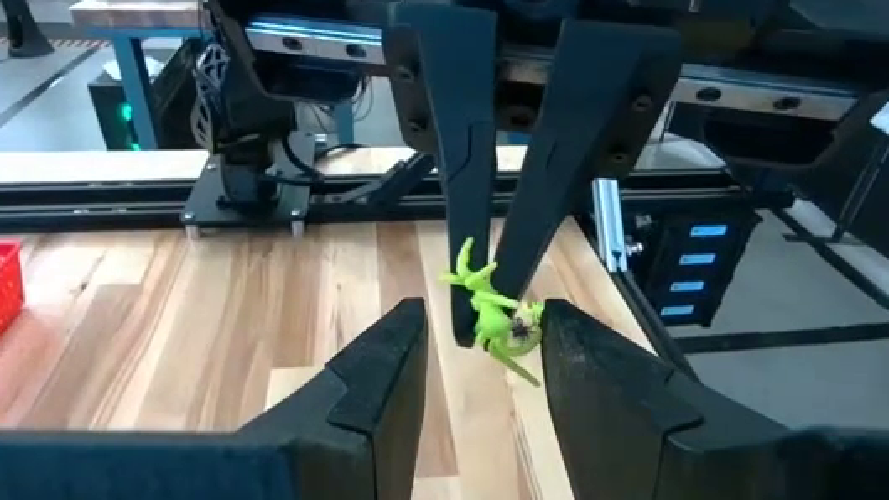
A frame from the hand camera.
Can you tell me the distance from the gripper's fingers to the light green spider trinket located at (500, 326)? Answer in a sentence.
I estimate 9 mm.
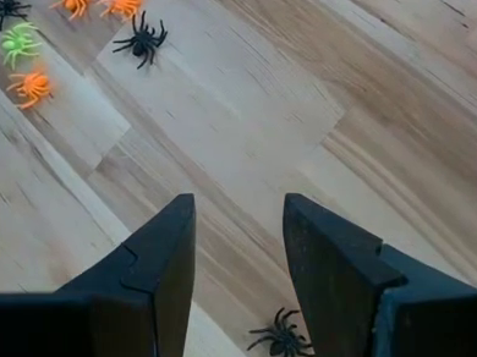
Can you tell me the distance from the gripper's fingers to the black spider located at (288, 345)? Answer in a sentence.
I estimate 122 mm.
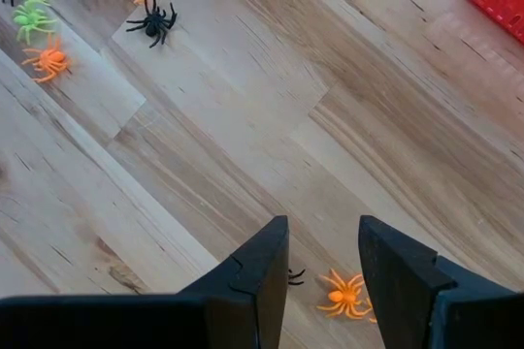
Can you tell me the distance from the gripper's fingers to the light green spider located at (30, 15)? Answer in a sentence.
I estimate 261 mm.
